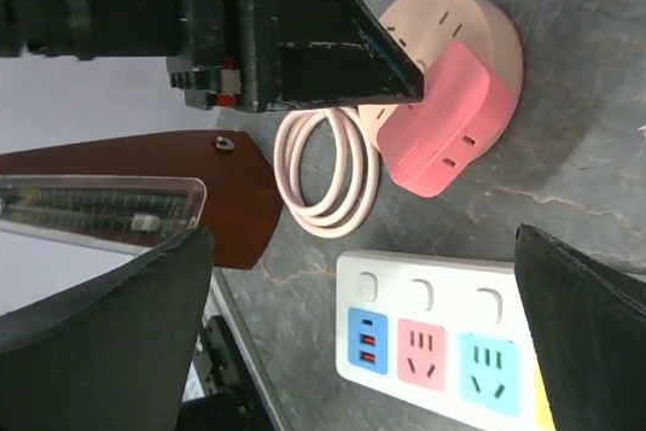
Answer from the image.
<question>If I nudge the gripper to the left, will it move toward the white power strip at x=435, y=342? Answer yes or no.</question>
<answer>No.</answer>
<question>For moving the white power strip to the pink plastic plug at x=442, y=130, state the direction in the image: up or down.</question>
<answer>Up.</answer>
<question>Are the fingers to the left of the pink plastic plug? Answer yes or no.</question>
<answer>Yes.</answer>
